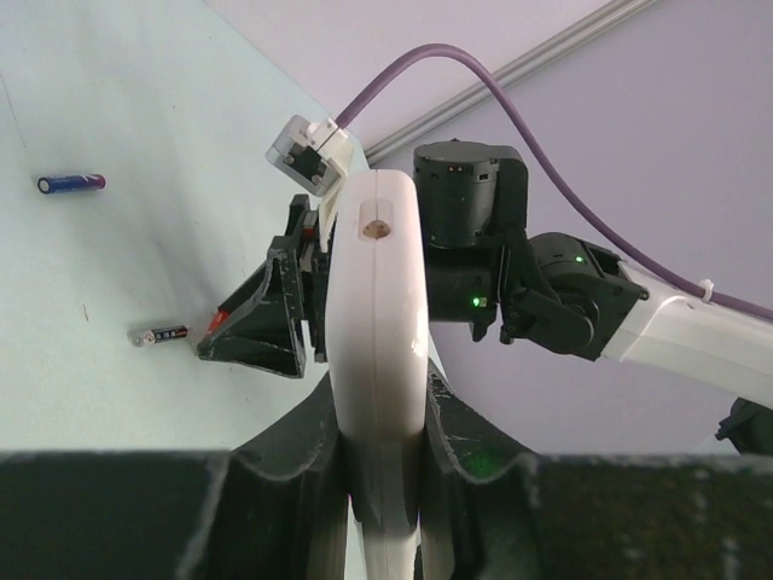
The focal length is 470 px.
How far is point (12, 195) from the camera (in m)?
0.273
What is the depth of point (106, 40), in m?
0.403
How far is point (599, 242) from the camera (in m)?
0.812
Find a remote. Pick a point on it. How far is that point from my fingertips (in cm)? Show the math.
Where the fingertips would meet: pixel (384, 349), depth ≈ 14.9 cm
Remote: pixel (378, 302), depth ≈ 7.5 cm
Ahead = object depth − fingertip depth = 7.5 − 14.9 = -7.4 cm
Right of the fingertips ≈ 0.0 cm
Down from the fingertips ≈ -1.6 cm
Total distance = √(ahead² + right² + down²) = √((-7.4)² + 0.0² + (-1.6)²) = 7.6 cm
